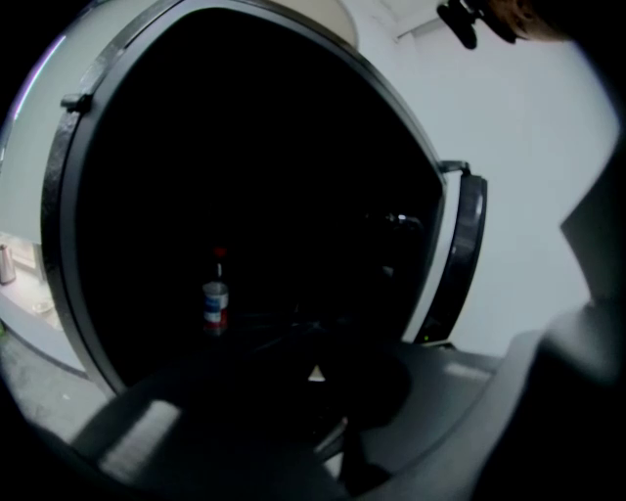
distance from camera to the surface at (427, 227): 7.4 in
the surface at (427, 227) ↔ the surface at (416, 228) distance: 0.7 in
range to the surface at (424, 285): 7.5 in
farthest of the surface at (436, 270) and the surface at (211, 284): the surface at (211, 284)
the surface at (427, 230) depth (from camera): 7.4 in
